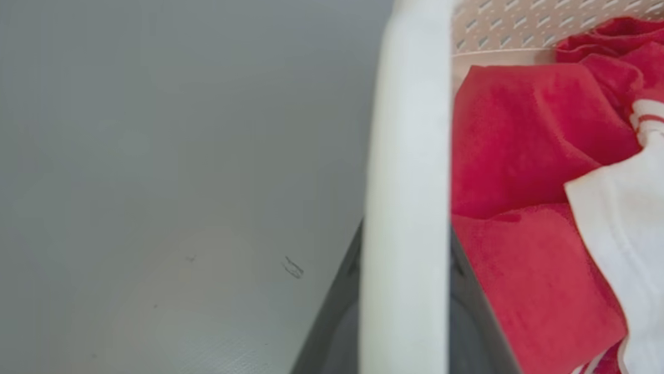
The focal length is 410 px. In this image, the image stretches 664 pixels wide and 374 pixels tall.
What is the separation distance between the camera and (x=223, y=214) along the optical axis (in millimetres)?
356

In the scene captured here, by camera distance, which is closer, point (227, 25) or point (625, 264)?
point (625, 264)

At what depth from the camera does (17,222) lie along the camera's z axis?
0.34 m

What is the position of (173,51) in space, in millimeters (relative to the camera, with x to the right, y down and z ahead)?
(-130, -112, 355)

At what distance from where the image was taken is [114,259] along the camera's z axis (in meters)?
0.34

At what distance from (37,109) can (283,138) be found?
18.8 centimetres

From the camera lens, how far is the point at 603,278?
13.7 cm

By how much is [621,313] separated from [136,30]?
383mm

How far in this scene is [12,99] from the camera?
0.34 meters

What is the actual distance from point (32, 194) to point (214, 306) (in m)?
0.16

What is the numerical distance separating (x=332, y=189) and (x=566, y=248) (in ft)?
0.78

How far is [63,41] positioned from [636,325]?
0.42 m

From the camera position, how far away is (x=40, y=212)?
338 mm

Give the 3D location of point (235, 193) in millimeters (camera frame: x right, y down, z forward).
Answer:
(-81, 6, 358)

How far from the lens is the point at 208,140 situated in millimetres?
357

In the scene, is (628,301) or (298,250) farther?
(298,250)

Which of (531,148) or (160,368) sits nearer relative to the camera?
(531,148)

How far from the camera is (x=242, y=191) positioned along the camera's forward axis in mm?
358

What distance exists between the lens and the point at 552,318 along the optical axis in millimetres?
132

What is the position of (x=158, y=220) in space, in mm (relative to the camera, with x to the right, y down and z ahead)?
(-140, 27, 350)
